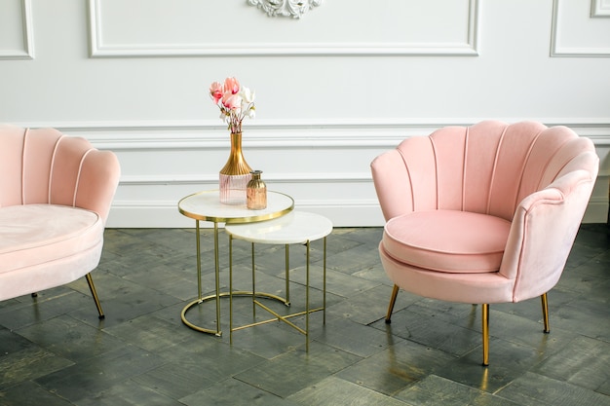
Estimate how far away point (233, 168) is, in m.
3.057
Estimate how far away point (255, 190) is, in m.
2.963
